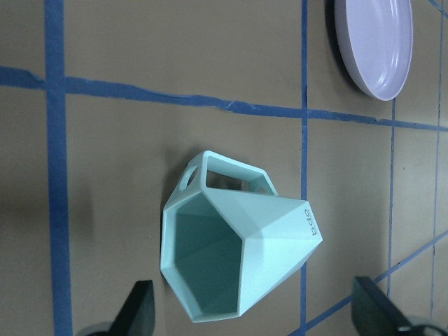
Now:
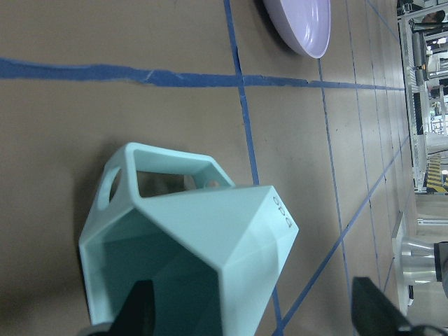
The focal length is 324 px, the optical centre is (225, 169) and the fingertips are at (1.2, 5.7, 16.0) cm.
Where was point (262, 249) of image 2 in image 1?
[281, 240]
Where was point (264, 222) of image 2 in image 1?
[289, 223]
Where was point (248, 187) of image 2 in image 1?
[286, 198]
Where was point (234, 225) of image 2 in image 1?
[264, 218]
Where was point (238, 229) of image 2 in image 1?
[266, 221]
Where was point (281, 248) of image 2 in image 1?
[299, 246]
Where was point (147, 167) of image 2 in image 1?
[215, 169]
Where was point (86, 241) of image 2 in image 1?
[167, 209]
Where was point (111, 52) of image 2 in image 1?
[207, 87]
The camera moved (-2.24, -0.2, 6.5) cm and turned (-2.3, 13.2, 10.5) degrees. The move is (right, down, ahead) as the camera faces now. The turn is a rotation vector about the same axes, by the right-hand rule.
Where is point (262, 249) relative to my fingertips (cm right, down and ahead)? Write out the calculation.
Match in image 1: (281, 240)
Lens distortion: small
Without the rotation = (281, 240) rotated by (2.3, -13.2, -10.5) degrees = (217, 221)
Disparity in x = 217 - 262 = -45 px
Pixels from centre = 217 - 225 = -8 px
Depth = (focal length * move right - pixels from centre * move ahead) / disparity = (324 * (-2.24) - (-8) * 6.5) / (-45) = (-725.76 - (-52)) / (-45) = -673.76 / (-45) = 15.0 cm
Right of the camera = (x - centre x) * depth / focal length = (262 - 225) * 15.0 / 324 = 1.7 cm
Down from the camera = (y - centre y) * depth / focal length = (249 - 169) * 15.0 / 324 = 3.7 cm
From the fingertips = (right, down, depth) - fingertips = (1.7, 3.7, 15.0) - (1.2, 5.7, 16.0) = (0.5, -2.0, -1.0) cm
Between the fingers? no
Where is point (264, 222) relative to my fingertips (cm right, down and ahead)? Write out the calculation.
Match in image 1: (289, 223)
Lens distortion: small
Without the rotation = (289, 223) rotated by (2.3, -13.2, -10.5) degrees = (221, 203)
Disparity in x = 221 - 264 = -43 px
Pixels from centre = 221 - 225 = -4 px
Depth = (focal length * move right - pixels from centre * move ahead) / disparity = (324 * (-2.24) - (-4) * 6.5) / (-43) = (-725.76 - (-26)) / (-43) = -699.76 / (-43) = 16.3 cm
Right of the camera = (x - centre x) * depth / focal length = (264 - 225) * 16.3 / 324 = 2.0 cm
Down from the camera = (y - centre y) * depth / focal length = (222 - 169) * 16.3 / 324 = 2.7 cm
From the fingertips = (right, down, depth) - fingertips = (2.0, 2.7, 16.3) - (1.2, 5.7, 16.0) = (0.8, -3.0, 0.3) cm
Between the fingers? no
